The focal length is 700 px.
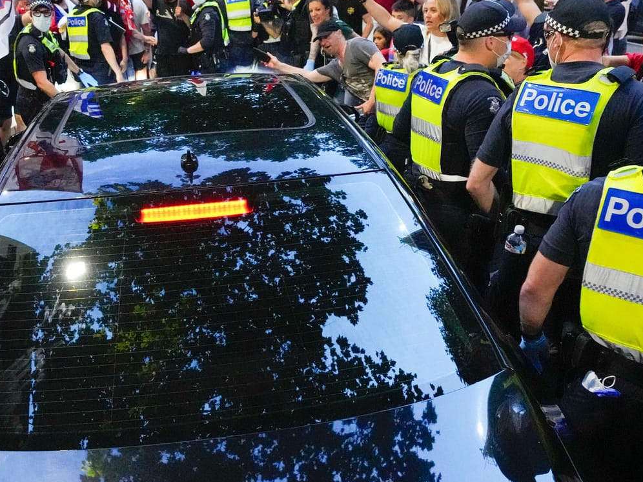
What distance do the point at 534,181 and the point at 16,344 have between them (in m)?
2.59

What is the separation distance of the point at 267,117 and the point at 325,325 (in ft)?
3.93

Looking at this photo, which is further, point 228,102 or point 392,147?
point 392,147

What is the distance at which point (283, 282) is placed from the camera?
2087 millimetres

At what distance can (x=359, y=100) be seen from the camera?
6325 mm

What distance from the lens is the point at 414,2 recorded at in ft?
28.1

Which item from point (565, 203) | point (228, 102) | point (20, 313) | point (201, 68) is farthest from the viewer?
point (201, 68)

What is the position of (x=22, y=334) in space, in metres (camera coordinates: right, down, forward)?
(-0.85, 0.27, 1.90)

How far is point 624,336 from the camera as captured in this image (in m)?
2.40

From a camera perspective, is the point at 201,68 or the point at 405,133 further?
the point at 201,68

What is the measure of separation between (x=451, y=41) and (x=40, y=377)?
4.55 m

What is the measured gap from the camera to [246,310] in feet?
6.61

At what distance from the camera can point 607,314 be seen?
243 centimetres

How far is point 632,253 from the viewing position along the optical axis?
2.30 meters

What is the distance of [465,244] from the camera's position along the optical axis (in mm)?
4414

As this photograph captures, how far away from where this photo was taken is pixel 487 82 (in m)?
4.06

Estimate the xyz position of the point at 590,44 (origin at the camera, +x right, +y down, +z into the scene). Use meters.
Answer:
(1.23, -0.91, 3.43)

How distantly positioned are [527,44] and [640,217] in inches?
162

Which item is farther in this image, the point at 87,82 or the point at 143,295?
the point at 87,82

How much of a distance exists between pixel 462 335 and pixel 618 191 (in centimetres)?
70

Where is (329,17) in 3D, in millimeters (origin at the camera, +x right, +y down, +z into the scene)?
(63, -2287, 7286)

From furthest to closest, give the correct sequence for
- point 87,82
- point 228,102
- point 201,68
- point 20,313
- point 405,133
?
point 201,68 → point 87,82 → point 405,133 → point 228,102 → point 20,313

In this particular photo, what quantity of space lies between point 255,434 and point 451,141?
2.81 m
